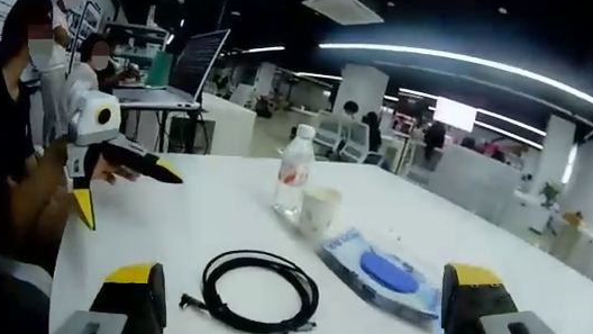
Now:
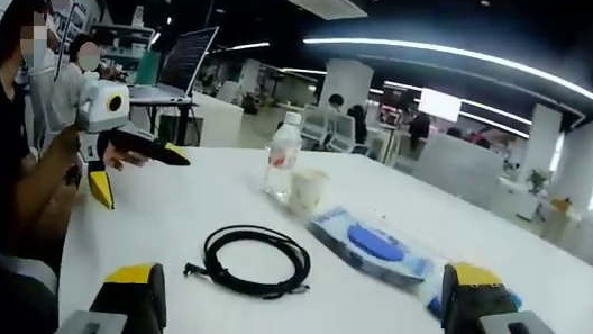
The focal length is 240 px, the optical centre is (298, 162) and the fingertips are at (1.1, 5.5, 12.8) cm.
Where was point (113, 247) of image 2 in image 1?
[107, 262]
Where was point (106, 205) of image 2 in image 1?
[88, 226]
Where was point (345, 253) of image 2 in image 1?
[357, 285]
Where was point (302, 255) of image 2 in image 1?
[310, 287]
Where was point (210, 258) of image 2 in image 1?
[209, 289]
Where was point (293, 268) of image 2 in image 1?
[299, 302]
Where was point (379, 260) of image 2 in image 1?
[392, 292]
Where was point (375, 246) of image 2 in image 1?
[389, 276]
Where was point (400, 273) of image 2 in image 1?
[414, 309]
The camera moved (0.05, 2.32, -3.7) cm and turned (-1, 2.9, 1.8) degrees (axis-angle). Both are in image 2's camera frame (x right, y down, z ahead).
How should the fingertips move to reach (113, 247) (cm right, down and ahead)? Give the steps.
Match in image 1: (107, 262)
Lens distortion: too large to triangulate
Depth ≈ 21.8 cm
Right of the camera ≈ -23.1 cm
Down from the camera ≈ 10.7 cm
Offset = (right, down, depth) - fingertips = (-23.1, 10.7, 21.8) - (1.1, 5.5, 12.8) = (-24.2, 5.2, 9.0) cm
Between the fingers? no
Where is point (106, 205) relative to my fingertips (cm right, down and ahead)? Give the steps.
Match in image 1: (88, 226)
Lens distortion: too large to triangulate
Depth ≈ 18.8 cm
Right of the camera ≈ -20.3 cm
Down from the camera ≈ 4.5 cm
Offset = (right, down, depth) - fingertips = (-20.3, 4.5, 18.8) - (1.1, 5.5, 12.8) = (-21.4, -1.0, 6.0) cm
Between the fingers? no
